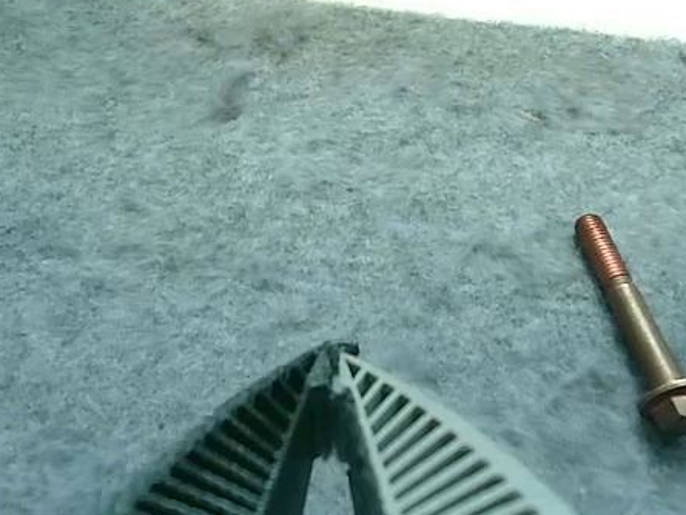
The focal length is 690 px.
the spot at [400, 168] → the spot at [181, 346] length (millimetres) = 99
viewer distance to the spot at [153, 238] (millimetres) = 235
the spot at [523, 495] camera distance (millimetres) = 86
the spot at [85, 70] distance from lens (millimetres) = 283
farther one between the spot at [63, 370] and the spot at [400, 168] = spot at [400, 168]
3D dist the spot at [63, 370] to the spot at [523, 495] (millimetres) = 162
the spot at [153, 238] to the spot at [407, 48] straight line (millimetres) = 133
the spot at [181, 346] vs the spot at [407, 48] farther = spot at [407, 48]
